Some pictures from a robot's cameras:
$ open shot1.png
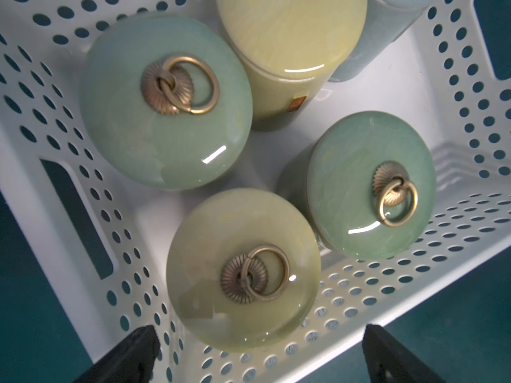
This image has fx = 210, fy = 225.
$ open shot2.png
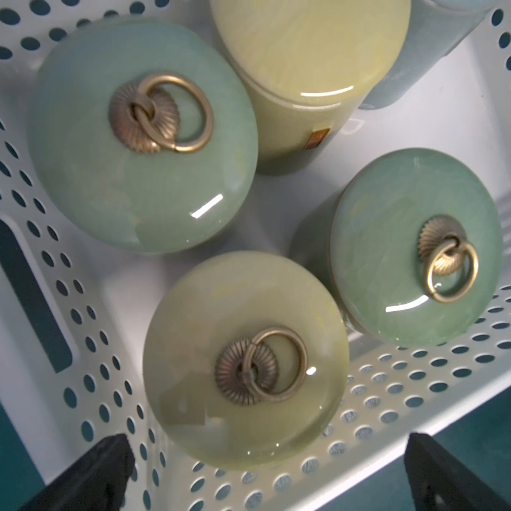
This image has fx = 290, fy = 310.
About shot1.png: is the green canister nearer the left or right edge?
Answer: Right.
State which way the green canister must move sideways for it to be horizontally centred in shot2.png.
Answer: Left.
